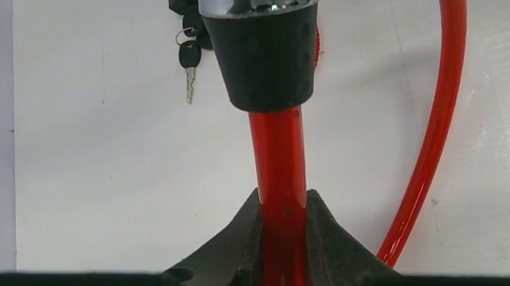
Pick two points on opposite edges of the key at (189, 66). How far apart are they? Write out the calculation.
True size ≈ 5.4 cm
Edge pixels: (189, 40), (189, 103)
Size in the image = 103 - 40 = 63 px
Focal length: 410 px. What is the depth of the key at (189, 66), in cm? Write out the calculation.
Distance from the camera = focal length * true size / size in the image = 410 * 5.4 / 63 = 35.1 cm
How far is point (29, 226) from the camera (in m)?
0.451
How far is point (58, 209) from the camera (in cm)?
42.8
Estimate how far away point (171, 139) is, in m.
0.356
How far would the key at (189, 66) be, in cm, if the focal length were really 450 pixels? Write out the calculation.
Distance from the camera = focal length * true size / size in the image = 450 * 5.4 / 63 = 38.6 cm
